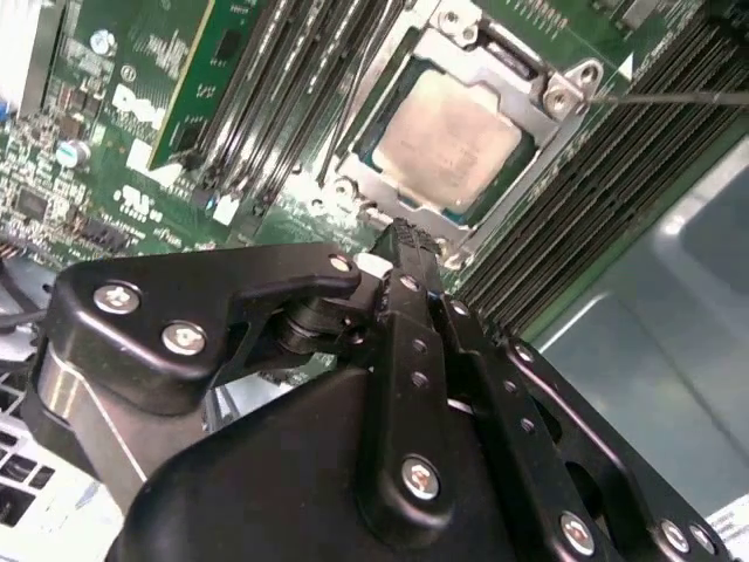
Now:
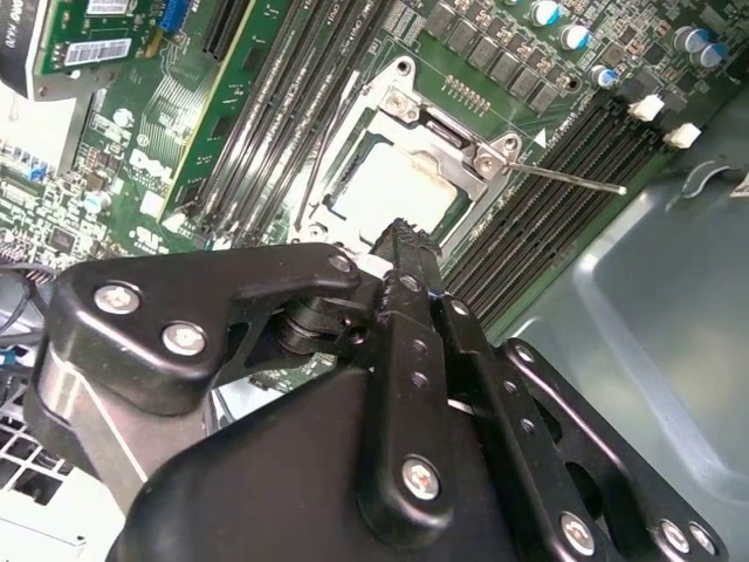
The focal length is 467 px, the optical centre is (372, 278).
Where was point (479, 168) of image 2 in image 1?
[548, 105]
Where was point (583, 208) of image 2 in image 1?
[670, 160]
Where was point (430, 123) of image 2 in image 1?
[491, 45]
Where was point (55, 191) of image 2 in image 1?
[21, 141]
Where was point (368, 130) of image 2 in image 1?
[413, 55]
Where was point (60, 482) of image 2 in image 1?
[32, 497]
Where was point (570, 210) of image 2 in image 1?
[655, 161]
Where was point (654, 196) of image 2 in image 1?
out of view
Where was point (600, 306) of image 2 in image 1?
[700, 275]
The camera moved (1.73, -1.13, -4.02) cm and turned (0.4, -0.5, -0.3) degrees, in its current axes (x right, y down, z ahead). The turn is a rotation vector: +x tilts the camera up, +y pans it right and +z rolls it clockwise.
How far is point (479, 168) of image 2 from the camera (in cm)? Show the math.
Same point in image 1: (548, 105)
Lens distortion: small
Without the rotation = (548, 105) rotated by (-0.4, 0.5, 0.3) degrees = (553, 109)
Disparity in x = 553 - 479 = 74 px
Pixels from centre = 553 - 372 = 181 px
Depth = (focal length * move right - pixels from centre * move ahead) / disparity = (467 * 1.73 - 181 * (-4.02)) / 74 = (807.91 - (-727.62)) / 74 = 1535.53 / 74 = 20.8 cm
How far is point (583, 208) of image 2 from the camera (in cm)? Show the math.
Same point in image 1: (670, 160)
Lens distortion: small
Without the rotation = (670, 160) rotated by (-0.4, 0.5, 0.3) degrees = (676, 164)
Disparity in x = 676 - 583 = 93 px
Pixels from centre = 676 - 372 = 304 px
Depth = (focal length * move right - pixels from centre * move ahead) / disparity = (467 * 1.73 - 304 * (-4.02)) / 93 = (807.91 - (-1222.08)) / 93 = 2029.99 / 93 = 21.8 cm
